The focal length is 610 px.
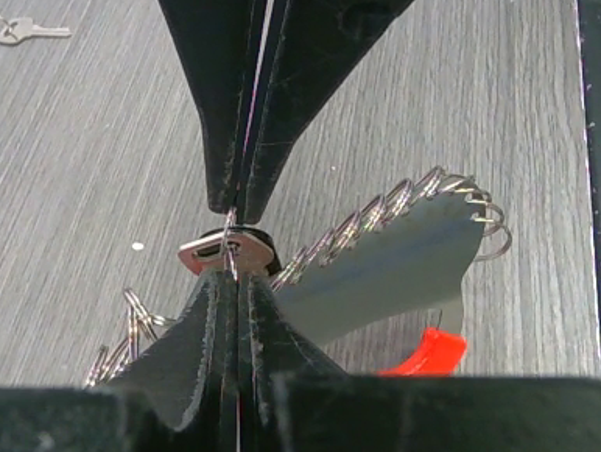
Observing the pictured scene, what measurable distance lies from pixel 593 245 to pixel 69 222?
229 mm

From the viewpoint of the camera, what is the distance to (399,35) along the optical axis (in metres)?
0.32

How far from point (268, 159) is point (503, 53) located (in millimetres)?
211

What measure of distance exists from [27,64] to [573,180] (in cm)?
30.5

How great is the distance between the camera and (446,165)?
10.77 inches

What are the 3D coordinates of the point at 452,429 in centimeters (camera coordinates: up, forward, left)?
(-1.1, 3.4, -0.8)

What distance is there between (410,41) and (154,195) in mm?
152

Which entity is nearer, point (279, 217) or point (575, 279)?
point (575, 279)

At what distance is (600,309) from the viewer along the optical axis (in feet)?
0.76

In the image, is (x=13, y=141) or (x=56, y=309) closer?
(x=56, y=309)

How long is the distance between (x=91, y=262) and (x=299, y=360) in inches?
8.14

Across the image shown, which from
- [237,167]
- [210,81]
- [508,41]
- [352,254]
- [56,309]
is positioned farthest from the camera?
[508,41]

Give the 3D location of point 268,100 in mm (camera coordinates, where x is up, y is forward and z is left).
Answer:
(24, 118, 6)

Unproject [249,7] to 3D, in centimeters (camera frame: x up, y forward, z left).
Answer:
(3.5, 9.6, 0.8)

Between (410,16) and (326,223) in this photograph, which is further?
(410,16)

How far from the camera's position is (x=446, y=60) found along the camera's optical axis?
307 millimetres

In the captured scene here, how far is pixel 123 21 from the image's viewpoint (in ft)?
1.20

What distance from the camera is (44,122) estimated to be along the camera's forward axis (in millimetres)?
327

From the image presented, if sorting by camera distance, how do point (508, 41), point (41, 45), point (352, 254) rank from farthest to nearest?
point (41, 45) > point (508, 41) > point (352, 254)

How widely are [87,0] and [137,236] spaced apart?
19.2 centimetres

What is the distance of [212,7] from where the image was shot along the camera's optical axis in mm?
97

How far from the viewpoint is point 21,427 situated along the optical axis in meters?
0.03

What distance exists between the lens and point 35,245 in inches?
11.18
